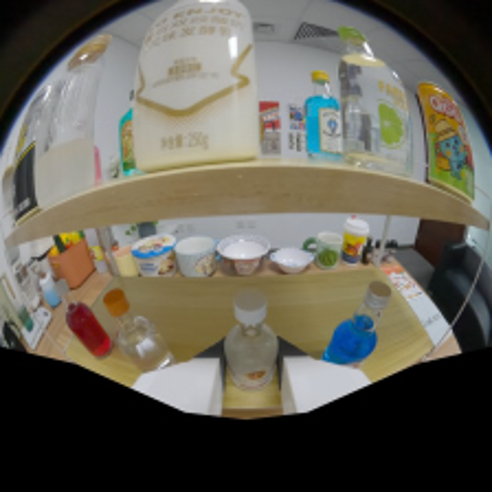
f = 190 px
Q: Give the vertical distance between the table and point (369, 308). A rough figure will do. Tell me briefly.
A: Its height is 3 inches.
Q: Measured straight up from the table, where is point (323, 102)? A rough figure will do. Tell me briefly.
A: It's 9 inches up.
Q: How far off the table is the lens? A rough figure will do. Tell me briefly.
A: The camera is at 7 inches.
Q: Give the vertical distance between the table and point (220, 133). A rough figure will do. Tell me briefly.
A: It's 7 inches up.
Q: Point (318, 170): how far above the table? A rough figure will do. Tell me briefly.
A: It's 7 inches up.
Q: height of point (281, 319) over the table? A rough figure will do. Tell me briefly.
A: It's 0 inches up.
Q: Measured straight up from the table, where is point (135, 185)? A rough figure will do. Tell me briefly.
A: It's 7 inches up.
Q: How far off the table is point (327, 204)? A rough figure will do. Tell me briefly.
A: Its height is 6 inches.
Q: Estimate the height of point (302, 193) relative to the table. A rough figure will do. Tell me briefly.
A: Its height is 6 inches.
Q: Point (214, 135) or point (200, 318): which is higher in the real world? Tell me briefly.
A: It's point (214, 135).
